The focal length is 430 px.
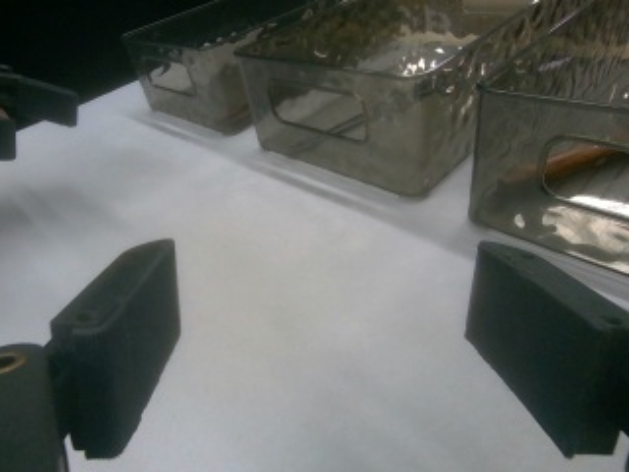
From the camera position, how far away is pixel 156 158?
0.361 m

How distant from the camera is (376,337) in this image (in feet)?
0.628

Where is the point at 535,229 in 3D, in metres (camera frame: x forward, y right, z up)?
(0.213, 0.106, 0.003)

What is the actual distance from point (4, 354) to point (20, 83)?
28.6 cm

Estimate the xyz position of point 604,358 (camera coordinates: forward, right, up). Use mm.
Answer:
(67, 43, -19)

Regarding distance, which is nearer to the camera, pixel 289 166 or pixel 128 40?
pixel 289 166

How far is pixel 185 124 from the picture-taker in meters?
0.407

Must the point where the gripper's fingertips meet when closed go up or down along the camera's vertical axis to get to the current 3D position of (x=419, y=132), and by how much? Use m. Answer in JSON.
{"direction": "up", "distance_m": 0.062}

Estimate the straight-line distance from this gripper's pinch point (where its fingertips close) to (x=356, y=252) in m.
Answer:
0.124

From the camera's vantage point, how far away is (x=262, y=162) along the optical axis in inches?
12.92

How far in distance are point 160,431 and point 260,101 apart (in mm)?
226

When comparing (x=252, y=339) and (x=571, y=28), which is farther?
(x=571, y=28)

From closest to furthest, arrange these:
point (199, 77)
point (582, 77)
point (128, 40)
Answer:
point (582, 77), point (199, 77), point (128, 40)

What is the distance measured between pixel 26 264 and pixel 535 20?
0.368 meters

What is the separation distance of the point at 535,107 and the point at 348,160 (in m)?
0.119

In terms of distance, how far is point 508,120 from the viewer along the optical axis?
7.56 inches

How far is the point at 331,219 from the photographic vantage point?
261 millimetres

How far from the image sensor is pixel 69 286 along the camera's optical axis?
24.5 centimetres

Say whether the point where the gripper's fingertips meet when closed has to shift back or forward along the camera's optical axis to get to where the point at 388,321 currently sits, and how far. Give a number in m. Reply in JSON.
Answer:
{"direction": "forward", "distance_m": 0.084}

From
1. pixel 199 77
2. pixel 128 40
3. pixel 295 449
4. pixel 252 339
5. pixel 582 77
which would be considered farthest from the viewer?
pixel 128 40

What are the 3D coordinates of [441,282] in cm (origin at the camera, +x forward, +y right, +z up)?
(21.2, 6.1, -2.2)

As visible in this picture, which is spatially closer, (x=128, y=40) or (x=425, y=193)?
(x=425, y=193)

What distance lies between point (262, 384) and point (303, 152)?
17.7 centimetres

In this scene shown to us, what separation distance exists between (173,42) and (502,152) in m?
0.378

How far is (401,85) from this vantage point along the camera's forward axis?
0.718ft

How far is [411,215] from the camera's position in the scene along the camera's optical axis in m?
0.253

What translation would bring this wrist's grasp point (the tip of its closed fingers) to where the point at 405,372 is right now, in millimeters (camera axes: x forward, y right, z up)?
(63, 36, -49)
